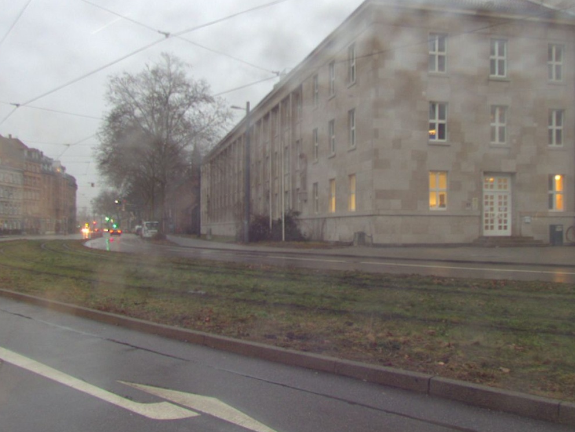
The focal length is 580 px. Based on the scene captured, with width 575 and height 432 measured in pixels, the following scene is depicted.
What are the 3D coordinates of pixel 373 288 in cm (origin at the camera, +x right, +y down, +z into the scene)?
(187, 153, 1258)

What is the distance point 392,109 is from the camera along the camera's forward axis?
97.2 feet

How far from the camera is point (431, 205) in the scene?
30.2m

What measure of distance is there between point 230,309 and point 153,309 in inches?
49.2

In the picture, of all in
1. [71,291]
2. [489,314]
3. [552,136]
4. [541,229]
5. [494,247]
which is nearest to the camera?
[489,314]

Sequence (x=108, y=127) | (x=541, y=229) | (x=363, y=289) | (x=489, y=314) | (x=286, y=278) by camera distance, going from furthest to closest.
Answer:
1. (x=108, y=127)
2. (x=541, y=229)
3. (x=286, y=278)
4. (x=363, y=289)
5. (x=489, y=314)

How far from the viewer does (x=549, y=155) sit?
105ft

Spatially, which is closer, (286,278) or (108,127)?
(286,278)

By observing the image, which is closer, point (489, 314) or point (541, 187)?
point (489, 314)

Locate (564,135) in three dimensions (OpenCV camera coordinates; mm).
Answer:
(15311, -4303, 32427)

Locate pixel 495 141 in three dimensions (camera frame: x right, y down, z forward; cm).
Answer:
(1186, -413, 3339)

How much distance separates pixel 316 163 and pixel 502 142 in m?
11.7

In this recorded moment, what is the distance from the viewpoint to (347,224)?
1281 inches

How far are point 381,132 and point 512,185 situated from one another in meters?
8.14

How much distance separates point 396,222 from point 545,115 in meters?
10.6

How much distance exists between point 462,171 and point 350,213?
6.24 metres

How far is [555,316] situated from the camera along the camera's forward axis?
8.79 meters

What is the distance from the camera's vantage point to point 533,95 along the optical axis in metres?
31.7

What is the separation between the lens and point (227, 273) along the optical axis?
17.1 meters

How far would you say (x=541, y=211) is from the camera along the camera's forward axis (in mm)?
31757

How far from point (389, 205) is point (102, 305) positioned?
21.5 meters

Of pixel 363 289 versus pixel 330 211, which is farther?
pixel 330 211

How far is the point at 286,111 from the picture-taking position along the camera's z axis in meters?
47.3
